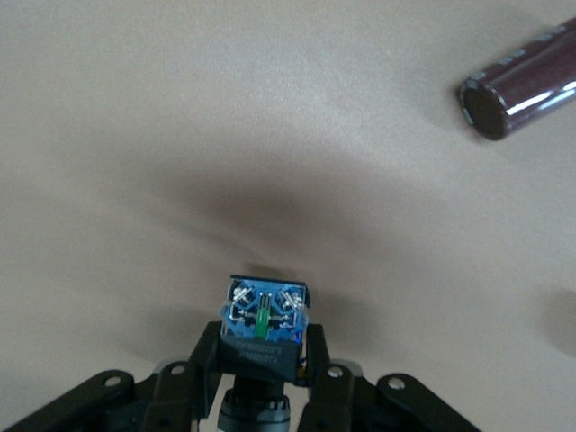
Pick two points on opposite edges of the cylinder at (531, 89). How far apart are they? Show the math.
Physical size ≈ 2.9 cm
Edge pixels: (511, 51), (545, 114)
Apparent size = sqrt((545 - 511)^2 + (114 - 51)^2) = 72 px
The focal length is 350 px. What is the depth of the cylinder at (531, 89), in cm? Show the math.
Depth = focal length * physical size / apparent size = 350 * 2.9 / 72 = 14.1 cm
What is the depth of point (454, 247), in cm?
17.3
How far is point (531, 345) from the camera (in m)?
0.182
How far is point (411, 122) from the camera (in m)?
0.162
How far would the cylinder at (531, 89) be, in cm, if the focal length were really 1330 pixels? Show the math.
Depth = focal length * physical size / apparent size = 1330 * 2.9 / 72 = 53.6 cm
